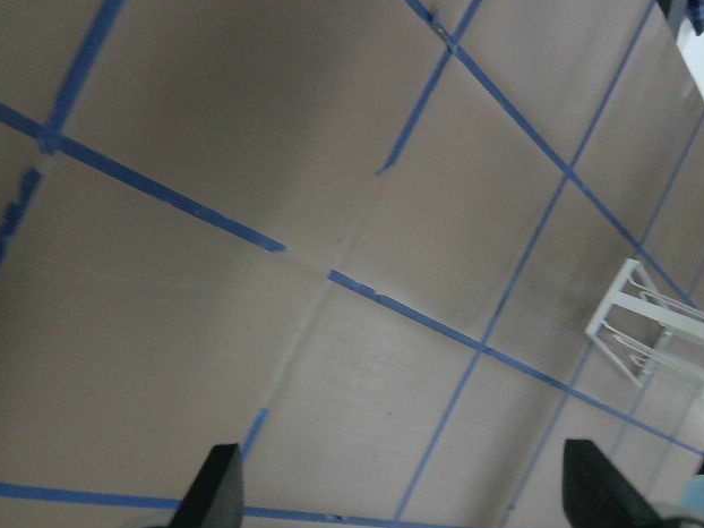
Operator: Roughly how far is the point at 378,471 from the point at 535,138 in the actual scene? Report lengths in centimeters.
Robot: 41.6
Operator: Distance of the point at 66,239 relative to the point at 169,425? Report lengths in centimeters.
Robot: 17.6
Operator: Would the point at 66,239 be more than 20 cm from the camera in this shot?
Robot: Yes.
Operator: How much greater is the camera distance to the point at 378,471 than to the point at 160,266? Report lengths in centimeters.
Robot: 20.9
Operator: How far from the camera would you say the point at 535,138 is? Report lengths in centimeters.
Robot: 58.1
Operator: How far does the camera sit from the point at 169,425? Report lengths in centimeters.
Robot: 43.7
